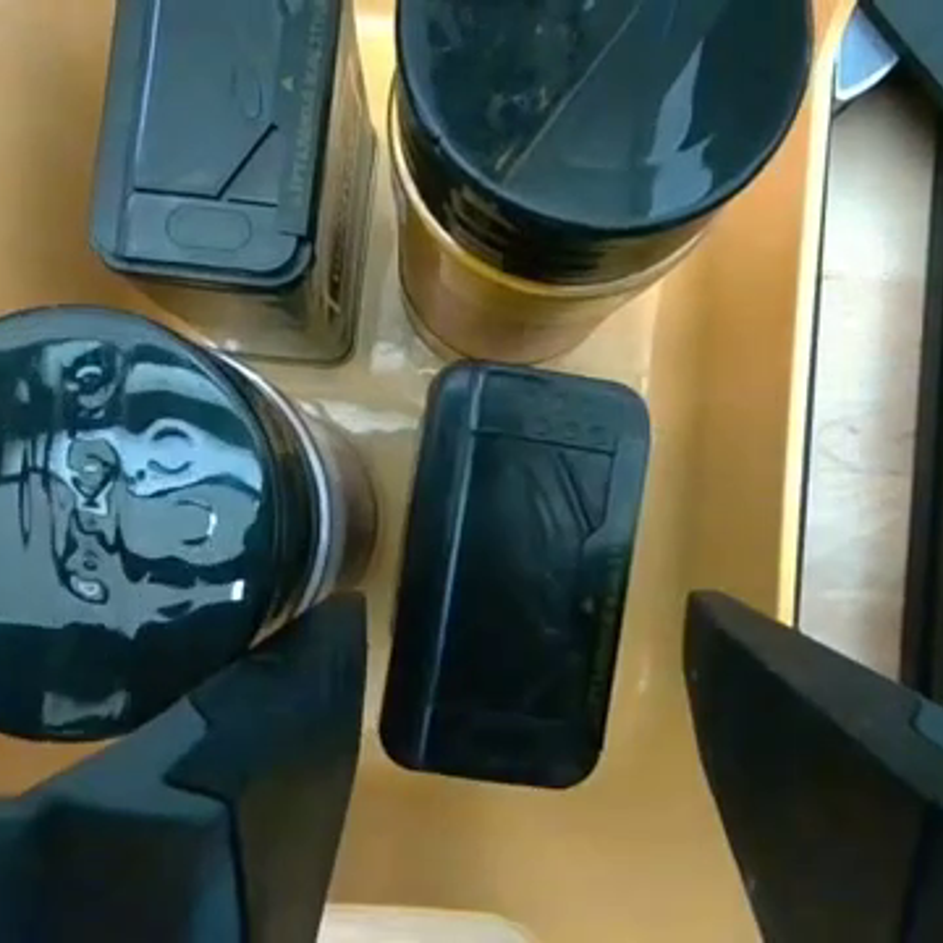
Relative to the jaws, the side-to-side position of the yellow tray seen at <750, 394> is 4.9 cm right.
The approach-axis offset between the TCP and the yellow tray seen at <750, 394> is 6.5 cm.
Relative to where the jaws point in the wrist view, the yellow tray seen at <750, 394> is 1.3 cm up.
